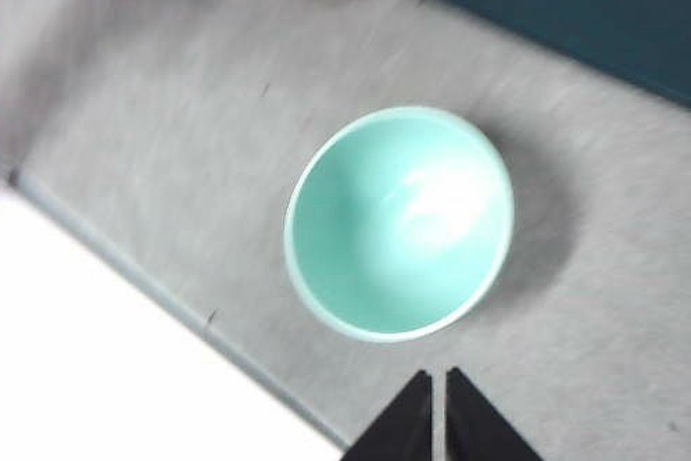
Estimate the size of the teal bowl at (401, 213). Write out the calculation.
Real size ≈ 12.0 cm
Edges: (398, 109), (398, 339)
Size in pixels = 339 − 109 = 230 px
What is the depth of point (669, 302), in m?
0.315
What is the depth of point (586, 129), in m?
0.350
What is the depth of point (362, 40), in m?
0.411
